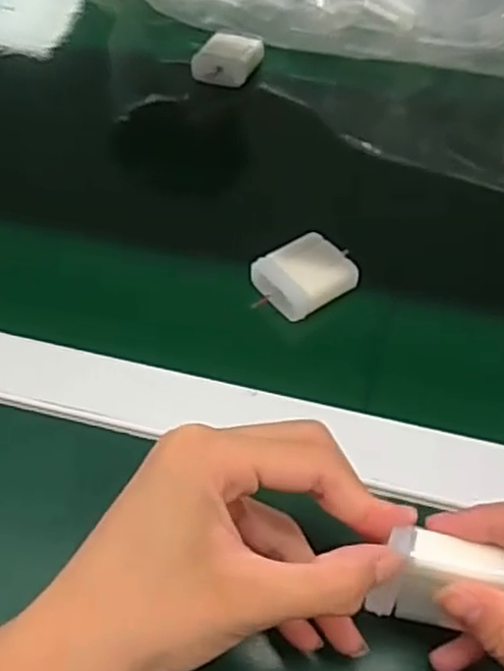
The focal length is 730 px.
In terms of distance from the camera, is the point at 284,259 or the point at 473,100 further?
the point at 473,100

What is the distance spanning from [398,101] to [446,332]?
221 millimetres

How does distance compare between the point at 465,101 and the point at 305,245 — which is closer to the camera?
the point at 305,245

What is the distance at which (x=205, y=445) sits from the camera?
244 millimetres

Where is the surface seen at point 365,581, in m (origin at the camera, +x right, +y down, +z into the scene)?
(0.038, 0.083, 0.241)

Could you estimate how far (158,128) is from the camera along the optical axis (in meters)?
1.07

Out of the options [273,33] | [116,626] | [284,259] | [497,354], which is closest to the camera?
[116,626]

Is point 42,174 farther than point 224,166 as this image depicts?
Yes

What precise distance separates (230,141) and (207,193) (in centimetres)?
9.6

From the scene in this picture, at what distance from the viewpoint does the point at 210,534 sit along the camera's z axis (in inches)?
9.31

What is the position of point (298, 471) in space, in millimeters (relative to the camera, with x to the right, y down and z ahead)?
(16, 48, 252)

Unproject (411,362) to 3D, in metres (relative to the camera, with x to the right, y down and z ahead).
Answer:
(0.157, 0.027, 0.711)

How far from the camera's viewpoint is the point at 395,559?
25.2cm

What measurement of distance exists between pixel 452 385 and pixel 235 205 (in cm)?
55.6

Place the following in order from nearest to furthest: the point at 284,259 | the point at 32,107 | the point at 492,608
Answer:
the point at 492,608, the point at 284,259, the point at 32,107

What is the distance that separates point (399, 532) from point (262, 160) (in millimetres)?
888

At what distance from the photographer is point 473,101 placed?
60.7cm

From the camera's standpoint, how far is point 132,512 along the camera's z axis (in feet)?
0.80

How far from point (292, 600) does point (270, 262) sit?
0.730ft

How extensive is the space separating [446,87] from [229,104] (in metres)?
0.49

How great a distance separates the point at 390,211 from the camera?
0.77 meters

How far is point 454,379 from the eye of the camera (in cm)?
69.5

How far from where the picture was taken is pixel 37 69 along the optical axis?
1.67 meters
